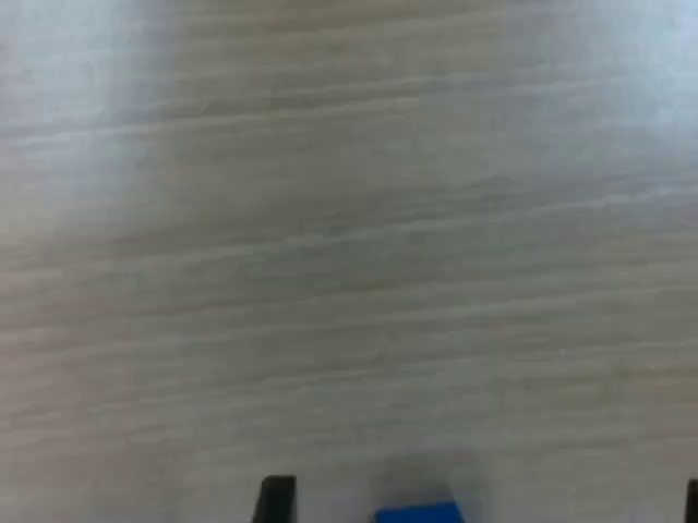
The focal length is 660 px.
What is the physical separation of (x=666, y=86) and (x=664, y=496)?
0.125 meters

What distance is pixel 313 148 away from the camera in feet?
0.635

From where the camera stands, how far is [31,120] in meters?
0.189

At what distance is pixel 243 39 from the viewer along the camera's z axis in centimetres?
19.0

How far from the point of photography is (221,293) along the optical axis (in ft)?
0.645

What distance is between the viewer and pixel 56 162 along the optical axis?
0.191 m

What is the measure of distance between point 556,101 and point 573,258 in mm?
46

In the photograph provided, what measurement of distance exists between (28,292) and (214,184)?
0.062m

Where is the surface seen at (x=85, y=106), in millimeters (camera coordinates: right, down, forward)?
(-74, -44, 190)

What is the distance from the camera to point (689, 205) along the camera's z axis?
20.0cm

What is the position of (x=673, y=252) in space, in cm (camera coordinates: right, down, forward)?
(9.7, -0.3, 20.1)

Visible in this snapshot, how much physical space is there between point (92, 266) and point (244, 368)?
2.10 inches

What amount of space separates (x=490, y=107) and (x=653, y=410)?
0.105 m

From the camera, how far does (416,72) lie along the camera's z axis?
0.193 meters

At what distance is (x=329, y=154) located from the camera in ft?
0.636

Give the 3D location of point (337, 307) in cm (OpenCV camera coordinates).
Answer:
(-0.3, 1.3, 19.9)

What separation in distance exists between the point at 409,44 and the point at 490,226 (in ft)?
0.189

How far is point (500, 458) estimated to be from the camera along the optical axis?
0.674 ft
